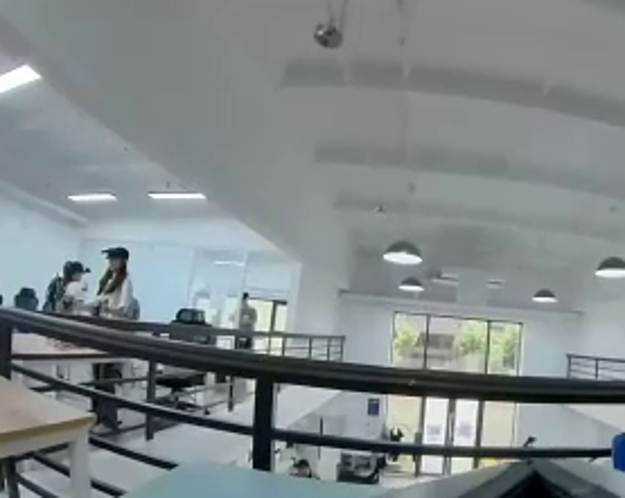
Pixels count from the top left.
Along the camera's viewing axis, pixel [219, 262] is 6.3 m out.
Comparing how far pixel [323, 102] and pixel [450, 244] are from the camera, the nearer is pixel [323, 102].
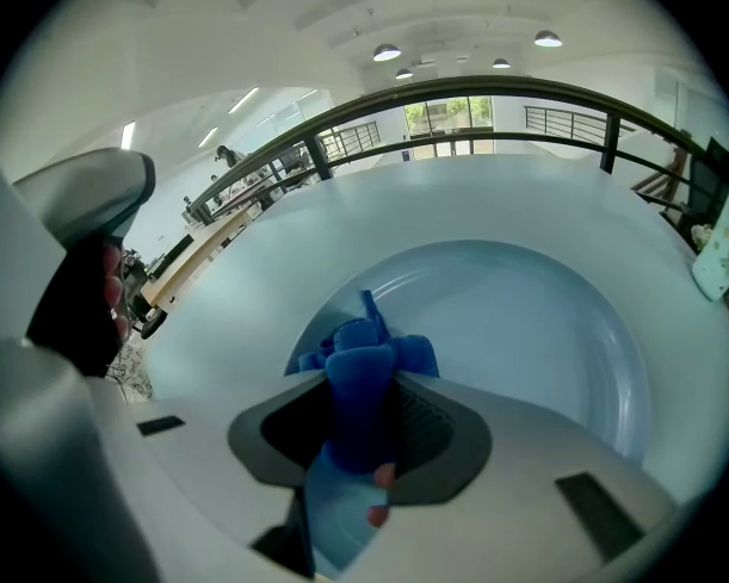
Along the camera's viewing axis, pixel [337, 368] is 0.1 m out.
Comparing how far pixel [220, 392] and pixel [241, 131] are from the camera, the nearer is pixel [220, 392].
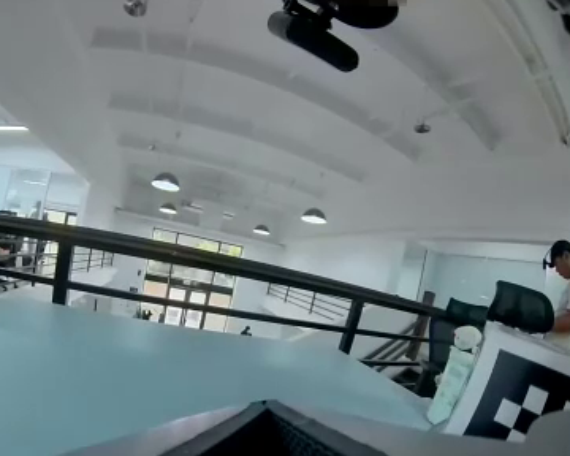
Along the camera's viewing axis, pixel [220, 89] is 3.7 m out.
Comparing how far pixel [105, 95] and pixel [274, 160] are from the camera, the nearer is pixel [105, 95].
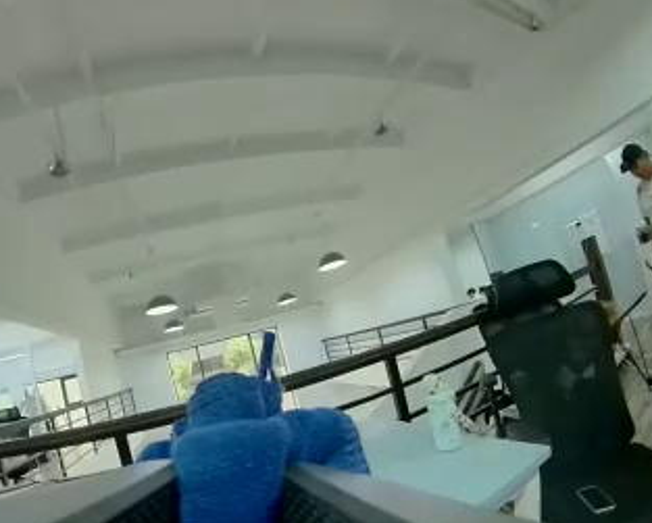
Along the camera's viewing axis, pixel [121, 288] is 5.5 m out.
Comparing how far pixel [144, 386] and pixel [98, 48] are from the camera, the nearer is pixel [98, 48].
